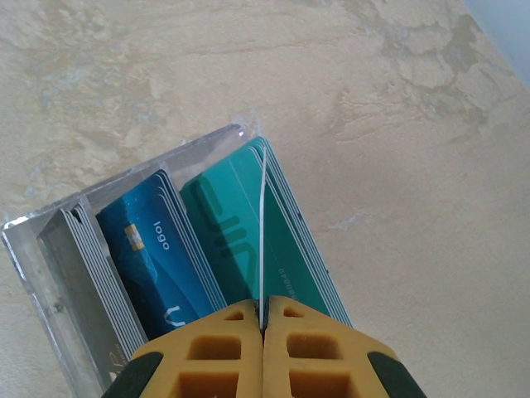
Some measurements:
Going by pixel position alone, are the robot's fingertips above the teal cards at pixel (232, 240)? nope
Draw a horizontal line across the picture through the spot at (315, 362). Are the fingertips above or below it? above
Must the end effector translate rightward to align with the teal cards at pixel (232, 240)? nope
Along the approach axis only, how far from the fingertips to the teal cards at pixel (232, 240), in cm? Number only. 3.6
